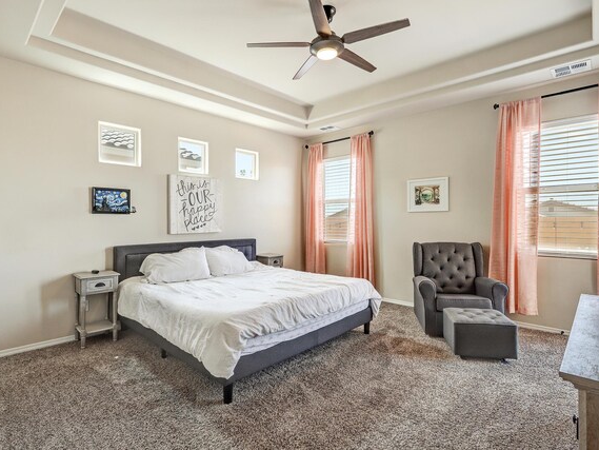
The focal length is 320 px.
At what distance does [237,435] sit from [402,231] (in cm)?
393

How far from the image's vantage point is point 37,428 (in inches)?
80.7

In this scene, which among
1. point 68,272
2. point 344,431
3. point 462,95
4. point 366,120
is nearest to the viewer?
point 344,431

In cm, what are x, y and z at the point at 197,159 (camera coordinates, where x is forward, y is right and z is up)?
(476, -153, 98)

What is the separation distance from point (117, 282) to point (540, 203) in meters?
5.06

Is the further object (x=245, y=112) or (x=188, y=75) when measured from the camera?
(x=245, y=112)

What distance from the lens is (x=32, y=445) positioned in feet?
6.21

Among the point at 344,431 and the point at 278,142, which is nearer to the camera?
the point at 344,431

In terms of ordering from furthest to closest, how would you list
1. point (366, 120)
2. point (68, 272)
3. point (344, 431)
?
1. point (366, 120)
2. point (68, 272)
3. point (344, 431)

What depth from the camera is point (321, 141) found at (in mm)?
6177

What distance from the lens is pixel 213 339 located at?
2.28m

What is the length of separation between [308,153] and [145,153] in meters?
3.11

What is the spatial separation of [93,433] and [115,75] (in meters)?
3.41

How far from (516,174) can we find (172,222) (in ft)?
14.7

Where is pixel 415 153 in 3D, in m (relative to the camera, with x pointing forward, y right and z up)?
(4.98, 1.78, 1.11)

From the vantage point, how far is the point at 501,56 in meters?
3.64

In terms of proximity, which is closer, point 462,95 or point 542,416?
point 542,416

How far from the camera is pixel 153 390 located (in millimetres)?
2512

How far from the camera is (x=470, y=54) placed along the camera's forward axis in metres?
3.83

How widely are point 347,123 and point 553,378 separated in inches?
169

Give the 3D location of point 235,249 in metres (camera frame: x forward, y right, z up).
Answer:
(4.87, -0.98, -0.37)

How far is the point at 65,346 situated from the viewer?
11.2 feet

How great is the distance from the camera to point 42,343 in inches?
133
